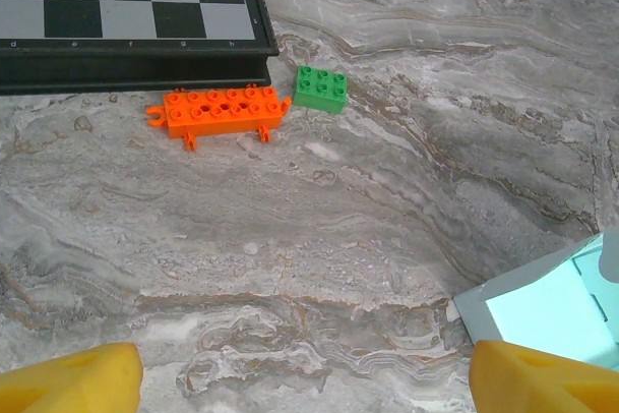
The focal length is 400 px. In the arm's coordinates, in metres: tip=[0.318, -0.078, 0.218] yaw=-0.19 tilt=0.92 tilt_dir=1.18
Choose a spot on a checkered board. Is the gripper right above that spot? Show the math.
Checkered board: at (86, 10)
Where the gripper would land: (232, 391)
Gap right in the picture ≈ -0.138 m
Gap up in the picture ≈ 0.272 m
Picture right, in the arm's axes = (cos(yaw), sin(yaw)) = (cos(-0.19), sin(-0.19)) = (0.982, -0.189)
Picture up, in the arm's axes = (-sin(yaw), cos(yaw)) = (0.189, 0.982)
Move = gap right × picture right + gap up × picture up = -0.138 × (0.982, -0.189) + 0.272 × (0.189, 0.982) = (-0.084, 0.293) m
New position = tip + move = (0.318, -0.078) + (-0.084, 0.293) = (0.234, 0.215) m
Length of the move = √((-0.084)² + 0.293²) = 0.305 m
Lined up (within 0.02 m)? 0.305 ≥ 0.02, so no
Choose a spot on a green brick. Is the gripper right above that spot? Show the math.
Green brick: at (321, 90)
Where the gripper would land: (232, 391)
Gap right in the picture ≈ 0.061 m
Gap up in the picture ≈ 0.252 m
Picture right, in the arm's axes = (cos(yaw), sin(yaw)) = (cos(-0.19), sin(-0.19)) = (0.982, -0.189)
Picture up, in the arm's axes = (-sin(yaw), cos(yaw)) = (0.189, 0.982)
Move = gap right × picture right + gap up × picture up = 0.061 × (0.982, -0.189) + 0.252 × (0.189, 0.982) = (0.108, 0.236) m
New position = tip + move = (0.318, -0.078) + (0.108, 0.236) = (0.426, 0.158) m
Length of the move = √(0.108² + 0.236²) = 0.260 m
Lined up (within 0.02 m)? 0.260 ≥ 0.02, so no
